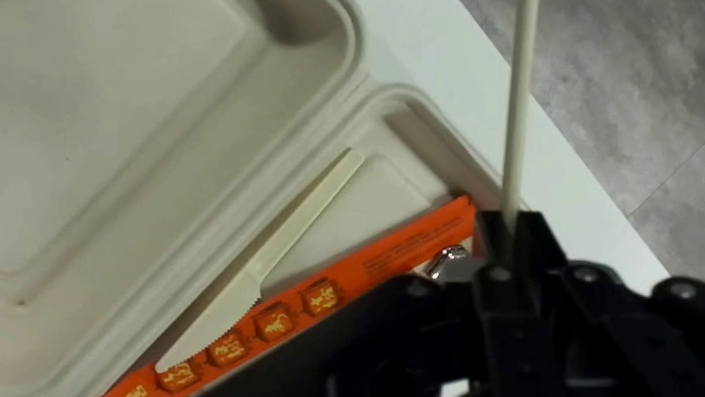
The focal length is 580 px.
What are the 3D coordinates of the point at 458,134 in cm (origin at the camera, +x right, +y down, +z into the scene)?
(5.2, -3.1, 28.0)

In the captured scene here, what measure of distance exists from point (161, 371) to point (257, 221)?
0.324 feet

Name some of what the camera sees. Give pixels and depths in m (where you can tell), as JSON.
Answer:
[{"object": "orange packet", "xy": [325, 295], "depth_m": 0.316}, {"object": "wooden knife", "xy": [269, 255], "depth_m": 0.302}, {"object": "thin wooden stirrer", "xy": [521, 61]}]

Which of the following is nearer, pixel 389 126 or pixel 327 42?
pixel 327 42

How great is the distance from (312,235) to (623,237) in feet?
0.67

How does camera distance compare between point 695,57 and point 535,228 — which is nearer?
point 535,228

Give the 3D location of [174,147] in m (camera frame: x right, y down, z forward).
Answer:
(-0.084, -0.024, 0.286)

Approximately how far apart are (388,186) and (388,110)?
0.158 feet

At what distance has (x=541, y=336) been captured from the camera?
3.80 inches

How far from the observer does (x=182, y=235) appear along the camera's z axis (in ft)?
0.87

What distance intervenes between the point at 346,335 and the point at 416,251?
0.22 metres

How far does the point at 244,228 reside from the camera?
0.877 feet

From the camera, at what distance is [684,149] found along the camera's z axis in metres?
1.44

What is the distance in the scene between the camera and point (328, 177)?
30.1 centimetres

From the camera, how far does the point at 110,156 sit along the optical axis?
279mm

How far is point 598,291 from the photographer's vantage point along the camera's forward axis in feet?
0.39

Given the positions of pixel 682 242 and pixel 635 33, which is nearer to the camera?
pixel 635 33

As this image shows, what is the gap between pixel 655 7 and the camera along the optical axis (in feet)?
4.21
